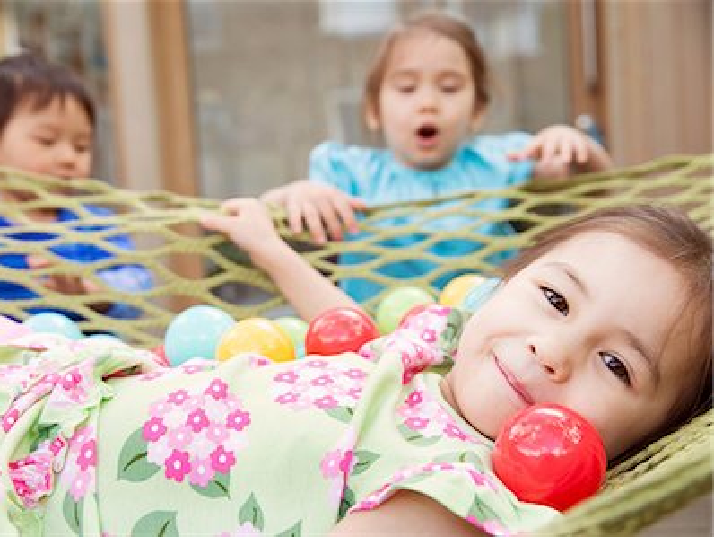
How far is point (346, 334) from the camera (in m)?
0.902
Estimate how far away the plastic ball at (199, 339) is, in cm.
98.4
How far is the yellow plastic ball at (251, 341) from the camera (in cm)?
92.9
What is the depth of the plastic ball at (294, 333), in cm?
104.4
